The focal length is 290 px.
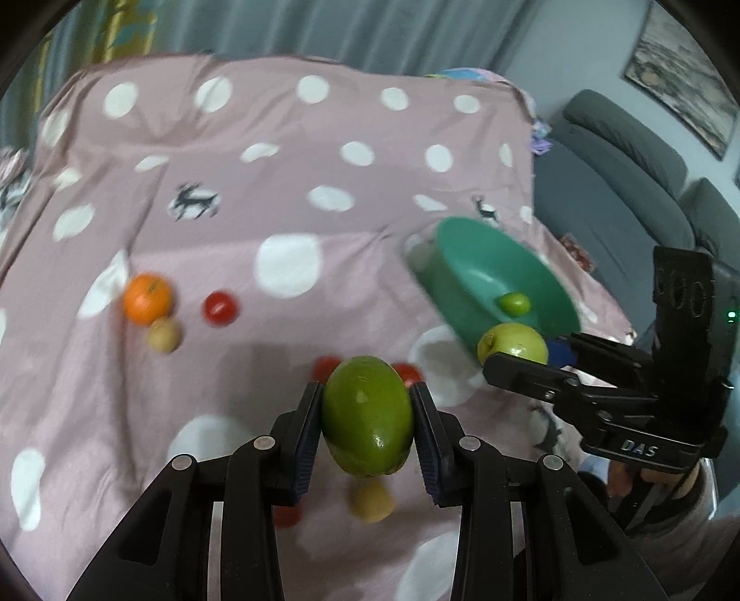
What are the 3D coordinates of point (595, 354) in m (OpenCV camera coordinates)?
(0.154, 0.026, 0.147)

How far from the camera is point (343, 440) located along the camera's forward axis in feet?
0.309

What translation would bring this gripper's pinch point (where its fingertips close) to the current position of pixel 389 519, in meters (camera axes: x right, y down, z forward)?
(0.015, 0.101, 0.023)

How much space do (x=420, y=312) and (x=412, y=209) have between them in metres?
0.264

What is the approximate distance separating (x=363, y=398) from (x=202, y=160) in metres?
0.490

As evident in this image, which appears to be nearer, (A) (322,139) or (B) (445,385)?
(B) (445,385)

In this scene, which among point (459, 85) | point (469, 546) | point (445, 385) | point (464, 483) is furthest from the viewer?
point (459, 85)

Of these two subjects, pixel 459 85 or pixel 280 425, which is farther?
pixel 459 85

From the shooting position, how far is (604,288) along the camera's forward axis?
566mm

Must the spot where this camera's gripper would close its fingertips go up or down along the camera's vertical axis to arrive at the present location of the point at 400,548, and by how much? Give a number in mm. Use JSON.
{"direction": "down", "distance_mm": 102}

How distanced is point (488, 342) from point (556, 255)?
67.5cm

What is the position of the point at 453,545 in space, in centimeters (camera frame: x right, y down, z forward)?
(5.4, 14.6, 13.0)

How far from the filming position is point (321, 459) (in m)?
0.177

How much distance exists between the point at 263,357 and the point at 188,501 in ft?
0.552

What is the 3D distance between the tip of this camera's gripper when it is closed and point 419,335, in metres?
0.134

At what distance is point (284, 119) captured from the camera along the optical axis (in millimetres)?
441

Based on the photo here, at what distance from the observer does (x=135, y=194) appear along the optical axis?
10.37 inches

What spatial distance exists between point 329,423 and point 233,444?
4.30 inches

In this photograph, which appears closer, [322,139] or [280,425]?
[280,425]

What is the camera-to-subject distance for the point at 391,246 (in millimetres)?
313

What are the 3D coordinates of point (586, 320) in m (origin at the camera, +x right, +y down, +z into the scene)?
(0.503, 0.010, 0.513)

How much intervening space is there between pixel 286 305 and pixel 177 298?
10.3 cm

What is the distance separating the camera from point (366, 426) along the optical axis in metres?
0.092

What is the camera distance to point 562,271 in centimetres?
62.6

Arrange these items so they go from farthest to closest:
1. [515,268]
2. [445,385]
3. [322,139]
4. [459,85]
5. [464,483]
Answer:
1. [459,85]
2. [322,139]
3. [515,268]
4. [445,385]
5. [464,483]

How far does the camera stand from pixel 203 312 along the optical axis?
20.2 centimetres

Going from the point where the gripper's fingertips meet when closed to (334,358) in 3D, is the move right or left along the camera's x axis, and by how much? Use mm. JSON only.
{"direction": "left", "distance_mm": 25}
